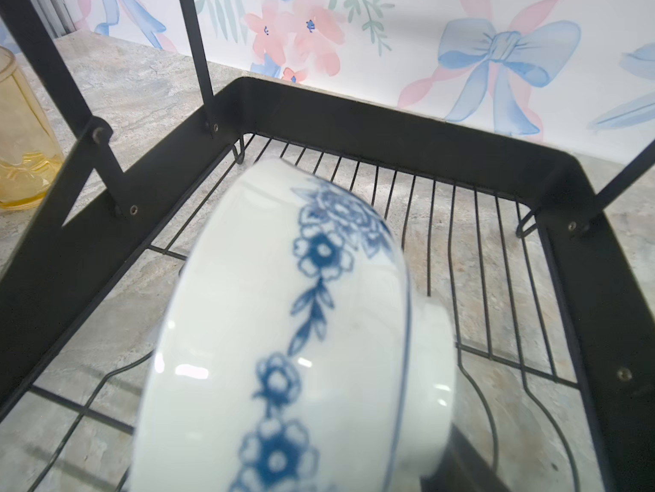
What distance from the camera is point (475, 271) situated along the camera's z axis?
238 mm

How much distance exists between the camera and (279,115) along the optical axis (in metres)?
0.263

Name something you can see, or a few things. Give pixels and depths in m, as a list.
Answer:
- blue-patterned bowl (280,324): 0.050 m

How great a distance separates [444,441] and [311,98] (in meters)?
0.248

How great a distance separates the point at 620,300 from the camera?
0.535ft

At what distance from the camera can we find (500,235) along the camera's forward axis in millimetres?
266

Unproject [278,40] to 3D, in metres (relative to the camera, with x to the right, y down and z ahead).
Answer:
(-0.071, -0.275, 0.411)

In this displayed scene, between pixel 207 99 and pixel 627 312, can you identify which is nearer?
pixel 627 312

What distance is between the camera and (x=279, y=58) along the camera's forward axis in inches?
16.78

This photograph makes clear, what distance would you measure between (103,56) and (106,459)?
0.497 metres

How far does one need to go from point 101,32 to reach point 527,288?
0.705 metres

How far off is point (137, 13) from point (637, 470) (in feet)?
2.257

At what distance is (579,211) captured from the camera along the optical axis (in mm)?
203

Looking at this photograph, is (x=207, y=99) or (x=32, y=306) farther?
(x=207, y=99)

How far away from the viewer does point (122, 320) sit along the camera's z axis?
0.596 feet

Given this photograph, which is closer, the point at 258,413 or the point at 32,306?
the point at 258,413

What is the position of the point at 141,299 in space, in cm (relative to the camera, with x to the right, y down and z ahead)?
(-12.8, 3.4, 19.2)

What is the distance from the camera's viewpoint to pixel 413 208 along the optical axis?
10.87 inches
